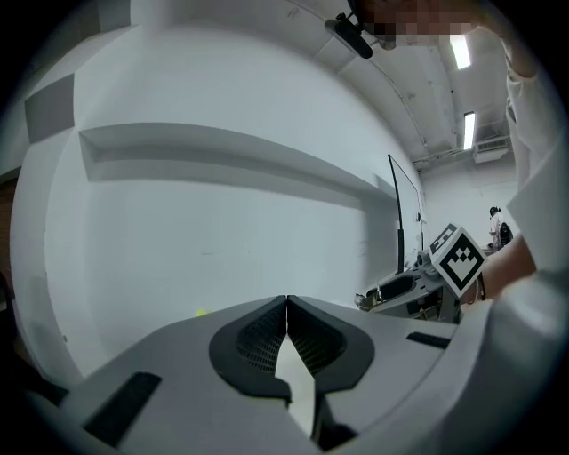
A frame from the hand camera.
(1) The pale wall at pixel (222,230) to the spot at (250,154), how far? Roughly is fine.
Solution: Roughly 0.36 metres
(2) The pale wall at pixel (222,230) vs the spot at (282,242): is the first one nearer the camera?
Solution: Yep
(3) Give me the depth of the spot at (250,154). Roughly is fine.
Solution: Roughly 0.55 metres
